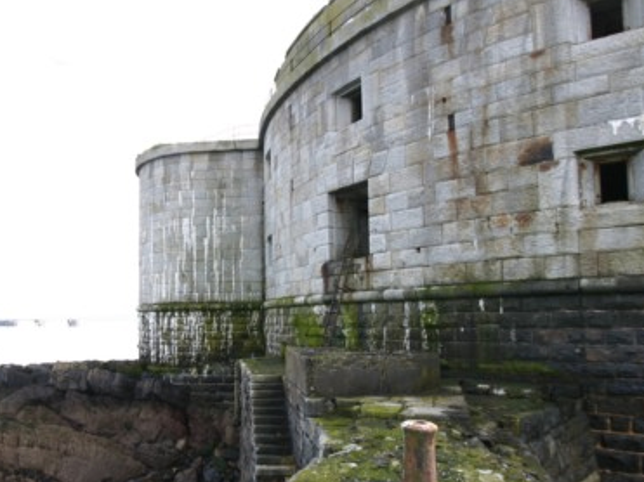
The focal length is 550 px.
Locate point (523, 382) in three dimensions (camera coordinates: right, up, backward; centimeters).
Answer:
(280, -201, -791)

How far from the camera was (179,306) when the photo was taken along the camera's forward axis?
692 inches

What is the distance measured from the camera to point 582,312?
25.2 feet

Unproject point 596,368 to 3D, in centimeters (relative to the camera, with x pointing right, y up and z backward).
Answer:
(356, -170, -750)

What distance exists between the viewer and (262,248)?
17.7 m

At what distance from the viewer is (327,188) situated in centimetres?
1145

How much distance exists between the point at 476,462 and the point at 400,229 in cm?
529

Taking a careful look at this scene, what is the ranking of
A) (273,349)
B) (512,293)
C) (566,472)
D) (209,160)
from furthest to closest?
(209,160)
(273,349)
(512,293)
(566,472)

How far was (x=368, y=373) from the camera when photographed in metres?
7.15

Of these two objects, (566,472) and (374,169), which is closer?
(566,472)

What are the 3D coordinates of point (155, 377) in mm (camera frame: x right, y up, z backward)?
(-5261, -4288, -16683)

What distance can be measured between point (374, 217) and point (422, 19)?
3287 mm

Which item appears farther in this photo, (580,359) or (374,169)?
(374,169)

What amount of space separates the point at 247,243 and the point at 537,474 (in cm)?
1366

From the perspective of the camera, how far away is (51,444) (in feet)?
47.1

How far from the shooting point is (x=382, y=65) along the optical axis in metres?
10.2

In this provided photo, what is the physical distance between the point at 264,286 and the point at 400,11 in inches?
382

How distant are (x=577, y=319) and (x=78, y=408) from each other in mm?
14082

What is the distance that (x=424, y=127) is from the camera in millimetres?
9481

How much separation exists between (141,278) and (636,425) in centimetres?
1576

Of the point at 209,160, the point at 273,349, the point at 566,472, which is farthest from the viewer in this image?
the point at 209,160

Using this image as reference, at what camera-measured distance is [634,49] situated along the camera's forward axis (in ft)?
25.2

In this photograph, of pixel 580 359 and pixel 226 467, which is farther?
pixel 226 467
